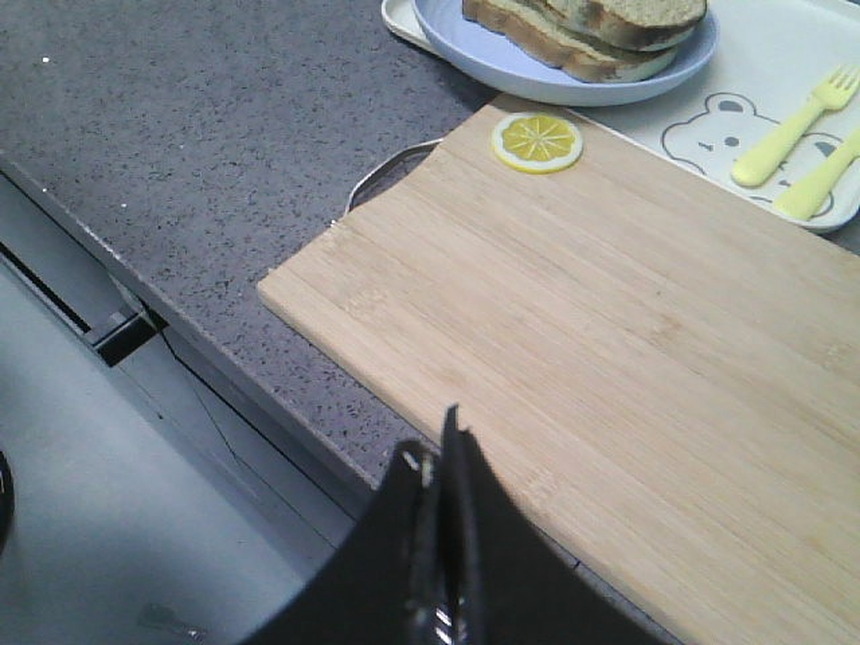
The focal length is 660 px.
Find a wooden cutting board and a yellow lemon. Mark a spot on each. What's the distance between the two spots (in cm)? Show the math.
Wooden cutting board: at (640, 341), depth ≈ 34.3 cm
Yellow lemon: at (535, 141), depth ≈ 42.8 cm
Offset in the image plane ≈ 13.1 cm
Depth offset = 42.8 − 34.3 = 8.5 cm
Distance = √(offset in the image plane² + depth offset²) = √(13.1² + 8.5²) = 15.6 cm
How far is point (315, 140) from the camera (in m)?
0.46
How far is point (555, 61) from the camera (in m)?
0.46
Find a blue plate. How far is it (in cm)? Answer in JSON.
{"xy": [476, 40], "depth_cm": 49.6}
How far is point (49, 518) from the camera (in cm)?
113.1
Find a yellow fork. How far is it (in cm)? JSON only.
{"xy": [757, 164], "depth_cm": 43.0}
